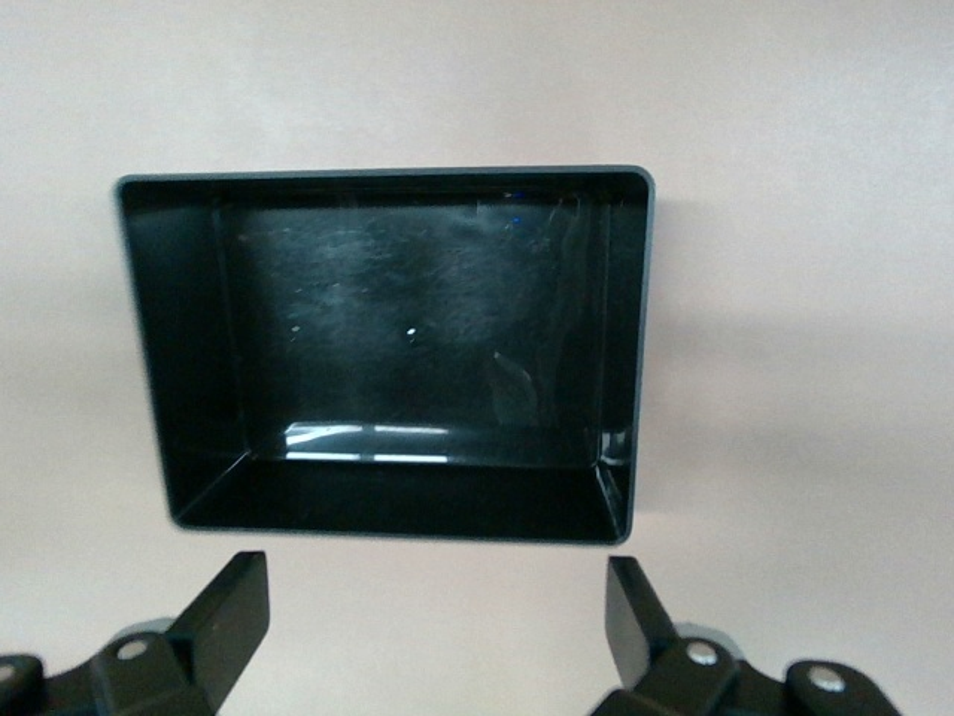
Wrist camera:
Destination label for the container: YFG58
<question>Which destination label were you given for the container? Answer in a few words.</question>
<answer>YFG58</answer>
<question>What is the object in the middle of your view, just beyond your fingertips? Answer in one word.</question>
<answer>Tray</answer>
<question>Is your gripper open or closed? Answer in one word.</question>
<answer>Open</answer>
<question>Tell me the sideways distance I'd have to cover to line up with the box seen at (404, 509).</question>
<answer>From here, 3.9 centimetres to the left.</answer>
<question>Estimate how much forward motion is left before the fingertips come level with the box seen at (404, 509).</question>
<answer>That'd be 22.7 centimetres.</answer>
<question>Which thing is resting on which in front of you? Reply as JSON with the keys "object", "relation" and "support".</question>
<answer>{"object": "black tray", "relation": "on", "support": "pale flat surface"}</answer>
